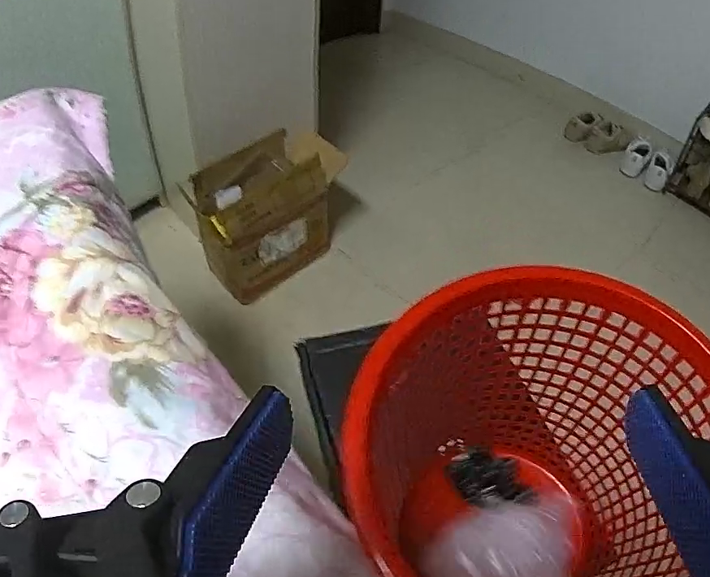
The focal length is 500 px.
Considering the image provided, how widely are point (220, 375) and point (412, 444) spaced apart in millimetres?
138

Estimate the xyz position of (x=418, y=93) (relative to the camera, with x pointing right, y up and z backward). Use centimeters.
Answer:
(21.7, 71.9, -174.0)

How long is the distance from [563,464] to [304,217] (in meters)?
0.82

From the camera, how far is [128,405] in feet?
0.59

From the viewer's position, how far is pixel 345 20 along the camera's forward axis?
6.741 feet

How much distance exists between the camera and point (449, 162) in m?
1.45

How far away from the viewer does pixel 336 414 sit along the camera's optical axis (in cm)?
39.6

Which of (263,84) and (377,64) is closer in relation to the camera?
(263,84)

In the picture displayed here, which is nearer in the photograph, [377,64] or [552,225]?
[552,225]

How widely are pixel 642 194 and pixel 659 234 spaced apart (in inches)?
7.31

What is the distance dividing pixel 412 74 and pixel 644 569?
6.323 feet

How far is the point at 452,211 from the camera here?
130.1 centimetres

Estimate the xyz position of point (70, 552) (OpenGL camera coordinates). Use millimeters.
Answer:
(-51, -44, -66)

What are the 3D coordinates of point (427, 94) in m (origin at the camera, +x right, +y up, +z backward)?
(0.251, 0.716, -1.744)

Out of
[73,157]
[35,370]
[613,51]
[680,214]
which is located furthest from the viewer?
[613,51]

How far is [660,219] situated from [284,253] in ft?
3.57

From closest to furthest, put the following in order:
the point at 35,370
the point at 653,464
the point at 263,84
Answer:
the point at 653,464, the point at 35,370, the point at 263,84

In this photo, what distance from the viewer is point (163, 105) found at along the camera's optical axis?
0.98 meters

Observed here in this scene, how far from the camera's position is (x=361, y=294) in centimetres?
111.5

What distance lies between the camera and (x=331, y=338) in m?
0.44

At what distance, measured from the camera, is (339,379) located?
0.42 meters

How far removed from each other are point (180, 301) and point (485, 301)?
959mm

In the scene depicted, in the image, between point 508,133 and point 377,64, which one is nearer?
point 508,133
